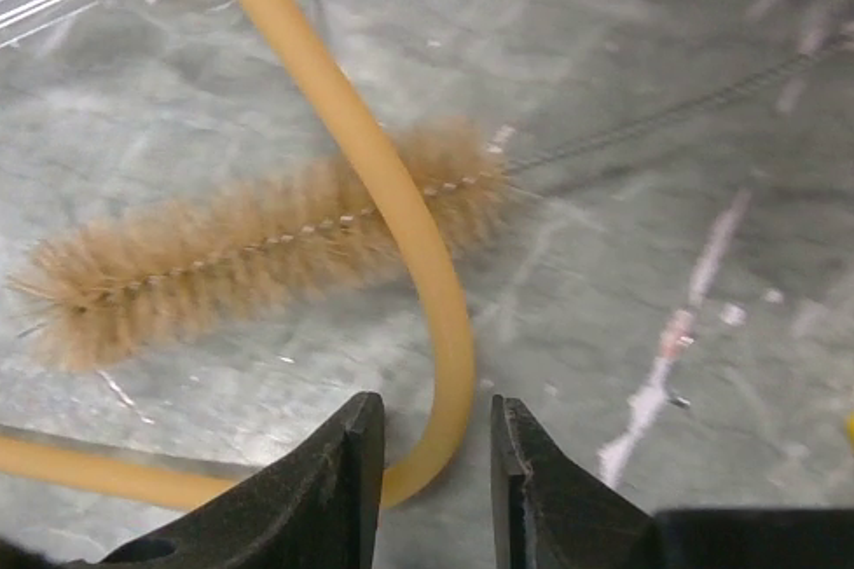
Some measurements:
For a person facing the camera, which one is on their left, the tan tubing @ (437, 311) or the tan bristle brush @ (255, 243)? the tan tubing
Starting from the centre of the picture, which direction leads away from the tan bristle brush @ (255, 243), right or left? right
